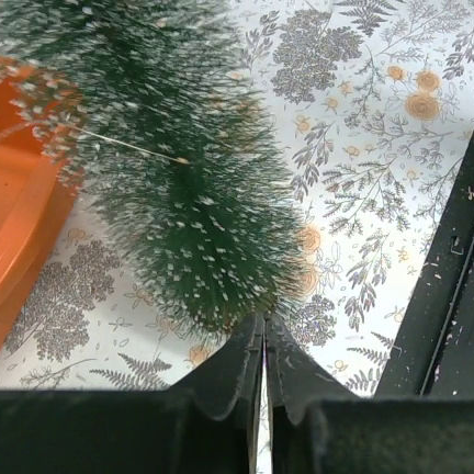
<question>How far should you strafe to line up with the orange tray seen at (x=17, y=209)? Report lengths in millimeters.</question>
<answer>183 left</answer>
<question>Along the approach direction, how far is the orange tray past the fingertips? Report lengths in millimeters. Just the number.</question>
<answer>151</answer>
